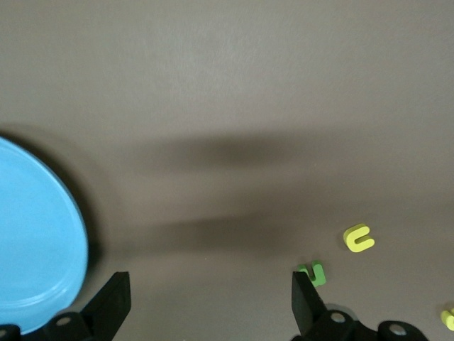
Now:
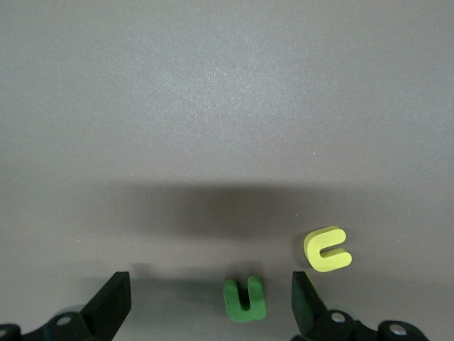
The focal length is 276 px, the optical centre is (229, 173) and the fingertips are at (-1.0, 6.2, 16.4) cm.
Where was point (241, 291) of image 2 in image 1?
[309, 270]
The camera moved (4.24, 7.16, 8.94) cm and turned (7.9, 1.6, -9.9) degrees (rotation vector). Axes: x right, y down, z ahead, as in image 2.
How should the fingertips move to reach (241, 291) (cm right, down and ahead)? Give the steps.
Same point in image 1: (309, 270)
Lens distortion: small
Corrected for the turn = (309, 270) rotated by (-7.9, -1.6, 9.9) degrees = (283, 327)
Parallax in x = 283 - 241 = 42 px
Pixels from centre = 283 - 229 = 54 px
Depth = (focal length * move right - pixels from centre * move ahead) / parallax = (276 * 4.24 - 54 * 8.94) / 42 = (1170.24 - 482.76) / 42 = 687.48 / 42 = 16.4 cm
Right of the camera = (x - centre x) * depth / focal length = (241 - 229) * 16.4 / 276 = 0.7 cm
Down from the camera = (y - centre y) * depth / focal length = (291 - 173) * 16.4 / 276 = 7.0 cm
Offset = (right, down, depth) - fingertips = (0.7, 7.0, 16.4) - (-1.0, 6.2, 16.4) = (1.7, 0.8, 0.0) cm
Is that point where the fingertips would close? yes
